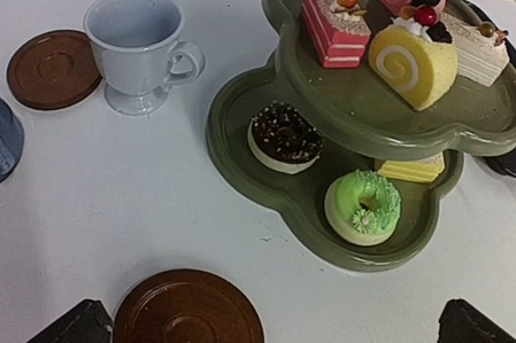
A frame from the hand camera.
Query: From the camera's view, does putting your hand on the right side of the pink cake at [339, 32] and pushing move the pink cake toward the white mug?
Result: yes
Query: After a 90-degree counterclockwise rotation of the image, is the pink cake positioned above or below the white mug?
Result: above
